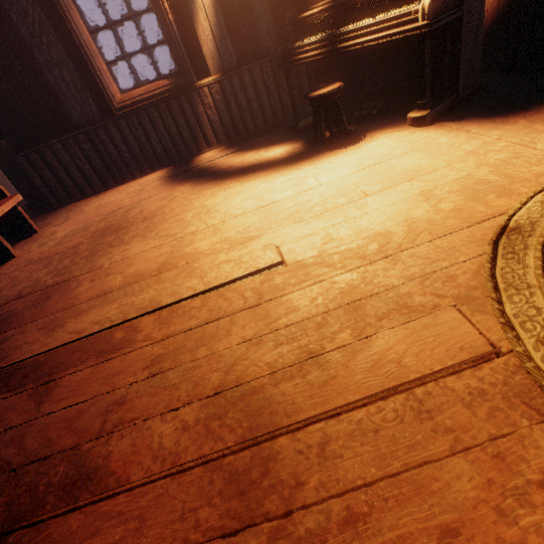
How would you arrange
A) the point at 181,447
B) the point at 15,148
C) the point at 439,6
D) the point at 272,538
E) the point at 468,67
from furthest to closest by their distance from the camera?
the point at 15,148 → the point at 468,67 → the point at 439,6 → the point at 181,447 → the point at 272,538

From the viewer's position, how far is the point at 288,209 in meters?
2.54

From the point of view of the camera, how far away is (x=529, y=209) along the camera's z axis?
1.67 meters

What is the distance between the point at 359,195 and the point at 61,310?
233 cm

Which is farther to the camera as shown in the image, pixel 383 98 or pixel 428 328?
pixel 383 98

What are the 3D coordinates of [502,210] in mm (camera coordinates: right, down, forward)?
(1235, -326, 1754)

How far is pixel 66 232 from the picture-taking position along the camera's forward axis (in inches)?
151

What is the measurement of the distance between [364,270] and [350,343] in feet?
1.64

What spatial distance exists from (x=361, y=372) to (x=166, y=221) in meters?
2.51

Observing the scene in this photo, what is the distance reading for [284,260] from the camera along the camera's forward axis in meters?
1.99

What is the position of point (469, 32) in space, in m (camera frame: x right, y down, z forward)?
(1.80, -2.18, 3.05)

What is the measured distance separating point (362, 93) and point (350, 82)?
187mm

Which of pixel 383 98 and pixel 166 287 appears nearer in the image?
pixel 166 287

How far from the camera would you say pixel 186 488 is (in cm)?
106

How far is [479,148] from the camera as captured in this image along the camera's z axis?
2.41 meters

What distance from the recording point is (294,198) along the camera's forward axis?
2675mm

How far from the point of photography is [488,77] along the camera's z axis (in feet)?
12.1

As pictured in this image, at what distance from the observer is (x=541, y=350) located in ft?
3.53

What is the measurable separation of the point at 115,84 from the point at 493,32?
4563 millimetres

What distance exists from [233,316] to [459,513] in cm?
119

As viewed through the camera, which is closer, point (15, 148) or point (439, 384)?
point (439, 384)

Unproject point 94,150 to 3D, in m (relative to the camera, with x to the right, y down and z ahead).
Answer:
(-2.55, -1.73, 4.65)

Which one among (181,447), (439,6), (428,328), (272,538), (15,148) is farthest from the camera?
(15,148)
